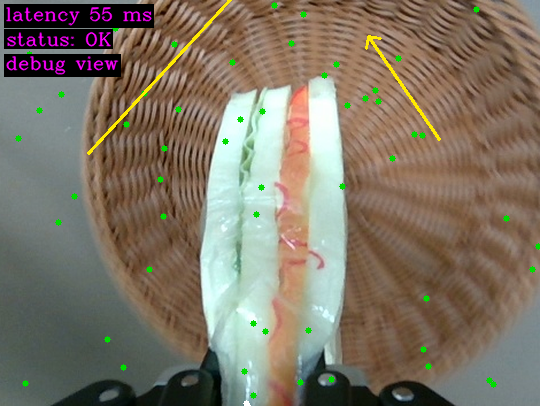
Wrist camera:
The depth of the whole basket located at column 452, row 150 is 28.4 centimetres.
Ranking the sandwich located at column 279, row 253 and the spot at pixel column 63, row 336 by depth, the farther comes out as the spot at pixel column 63, row 336.
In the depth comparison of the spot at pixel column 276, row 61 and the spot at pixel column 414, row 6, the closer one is the spot at pixel column 414, row 6.
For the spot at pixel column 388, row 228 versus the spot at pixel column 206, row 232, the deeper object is the spot at pixel column 388, row 228.
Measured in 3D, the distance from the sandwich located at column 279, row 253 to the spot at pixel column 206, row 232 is 2.6 centimetres.
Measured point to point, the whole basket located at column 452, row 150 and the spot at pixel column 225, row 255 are 20.2 centimetres apart.
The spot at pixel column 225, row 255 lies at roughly 14.3 centimetres from the camera.
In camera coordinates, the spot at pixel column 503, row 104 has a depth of 25.5 centimetres.
